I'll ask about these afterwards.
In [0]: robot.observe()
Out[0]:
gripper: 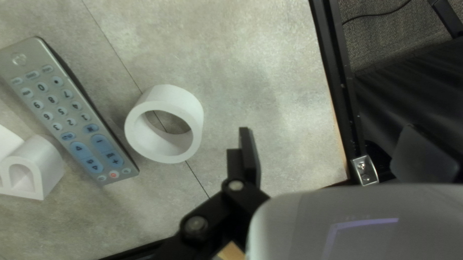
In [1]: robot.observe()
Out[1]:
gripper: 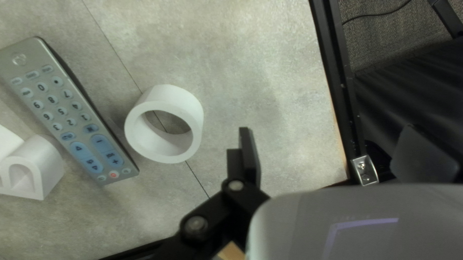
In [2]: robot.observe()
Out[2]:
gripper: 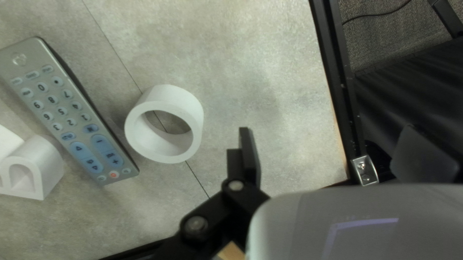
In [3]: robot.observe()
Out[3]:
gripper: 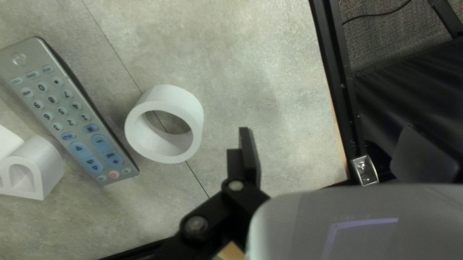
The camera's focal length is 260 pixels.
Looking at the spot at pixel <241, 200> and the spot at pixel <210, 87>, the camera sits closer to the spot at pixel <241, 200>.
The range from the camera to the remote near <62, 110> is 22.6cm.
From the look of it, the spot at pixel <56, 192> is 30.5cm from the camera.
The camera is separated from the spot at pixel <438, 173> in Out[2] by 12.2cm.
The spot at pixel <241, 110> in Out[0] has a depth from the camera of 26.0cm.
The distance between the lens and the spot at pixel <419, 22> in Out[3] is 103.3cm.
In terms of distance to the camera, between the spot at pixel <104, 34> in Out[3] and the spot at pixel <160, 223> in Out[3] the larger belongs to the spot at pixel <160, 223> in Out[3].
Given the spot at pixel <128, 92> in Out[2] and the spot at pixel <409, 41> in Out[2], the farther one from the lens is the spot at pixel <409, 41> in Out[2].
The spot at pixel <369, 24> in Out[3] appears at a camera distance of 103.4cm.
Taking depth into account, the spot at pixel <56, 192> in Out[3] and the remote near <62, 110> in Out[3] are 13.3cm apart.
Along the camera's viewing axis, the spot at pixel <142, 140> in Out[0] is 23.5cm out.
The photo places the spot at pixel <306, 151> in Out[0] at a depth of 28.8cm.
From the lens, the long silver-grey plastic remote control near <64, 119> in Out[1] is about 23.0cm away.
